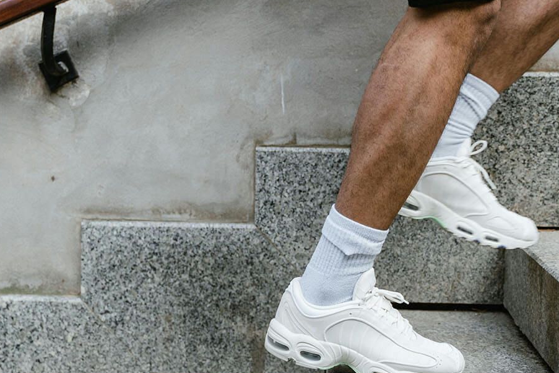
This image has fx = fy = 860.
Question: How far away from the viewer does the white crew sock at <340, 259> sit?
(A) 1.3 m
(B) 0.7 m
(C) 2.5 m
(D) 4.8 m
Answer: A

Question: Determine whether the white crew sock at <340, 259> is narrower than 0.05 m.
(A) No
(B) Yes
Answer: A

